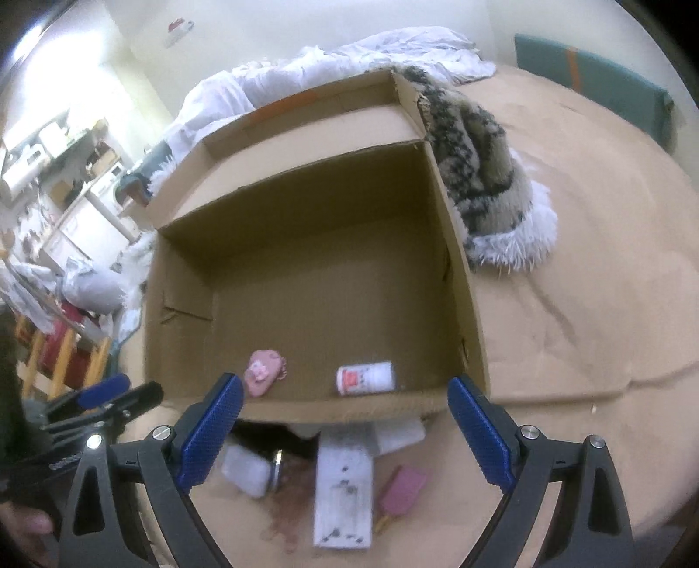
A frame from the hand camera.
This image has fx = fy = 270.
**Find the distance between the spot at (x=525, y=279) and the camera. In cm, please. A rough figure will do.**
24

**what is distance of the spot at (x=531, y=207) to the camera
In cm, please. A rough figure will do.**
23

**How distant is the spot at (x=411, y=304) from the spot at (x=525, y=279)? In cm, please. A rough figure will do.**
13

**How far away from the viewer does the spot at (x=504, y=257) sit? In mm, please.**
237

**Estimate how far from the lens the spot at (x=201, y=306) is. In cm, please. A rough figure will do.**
29

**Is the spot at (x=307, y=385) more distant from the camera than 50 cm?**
No.

